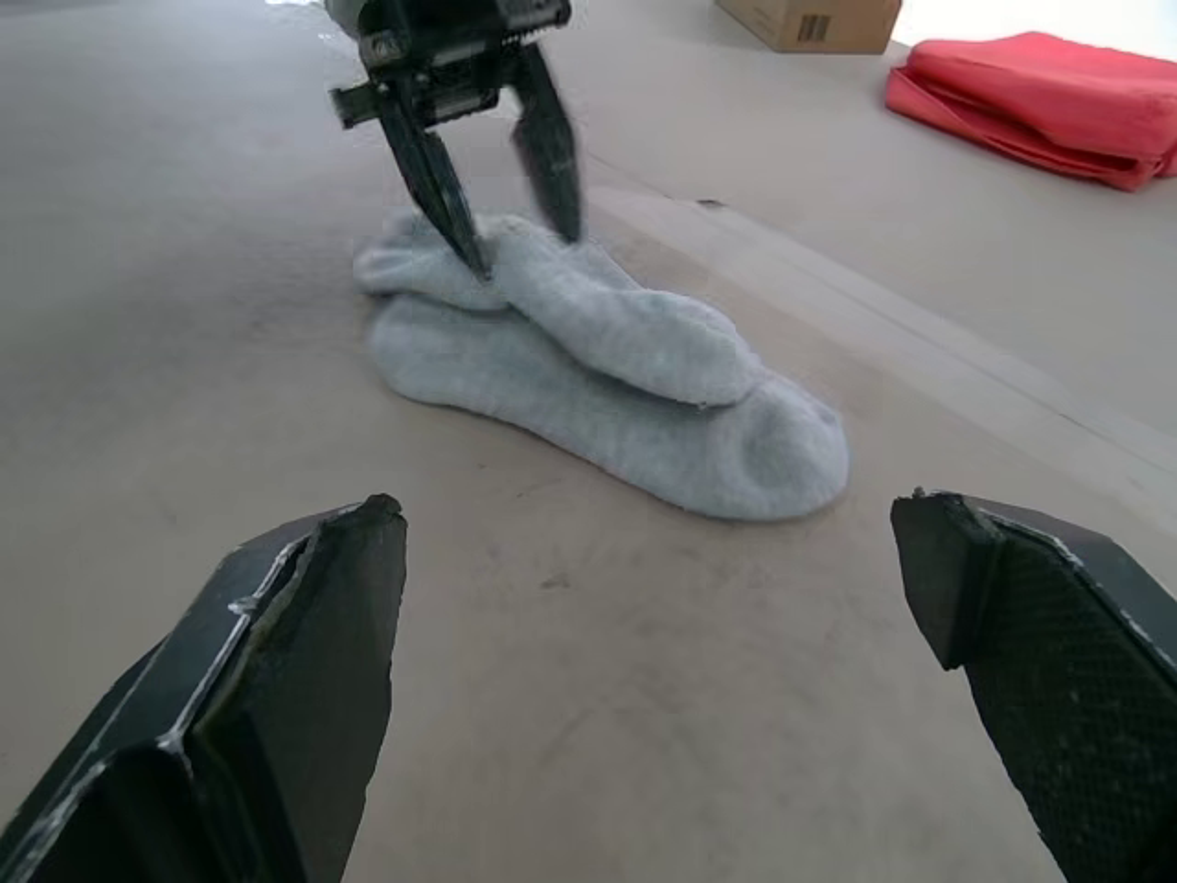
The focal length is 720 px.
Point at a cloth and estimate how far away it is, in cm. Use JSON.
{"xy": [631, 376], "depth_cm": 25.4}
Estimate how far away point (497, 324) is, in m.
0.286
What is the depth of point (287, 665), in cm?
6.3
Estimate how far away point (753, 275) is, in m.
0.347
